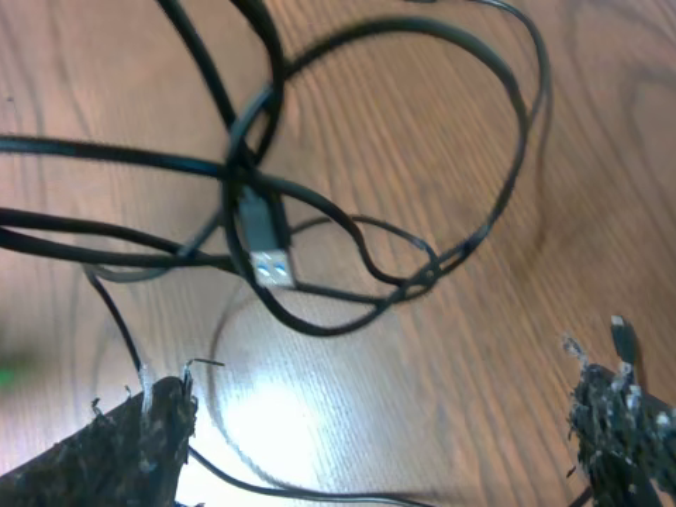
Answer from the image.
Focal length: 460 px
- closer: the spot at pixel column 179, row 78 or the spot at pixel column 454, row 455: the spot at pixel column 454, row 455
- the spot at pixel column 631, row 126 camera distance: 0.31 m
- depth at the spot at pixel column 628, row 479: 0.08 m
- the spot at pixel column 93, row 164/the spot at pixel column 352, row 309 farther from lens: the spot at pixel column 93, row 164
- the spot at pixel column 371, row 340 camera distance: 0.33 m
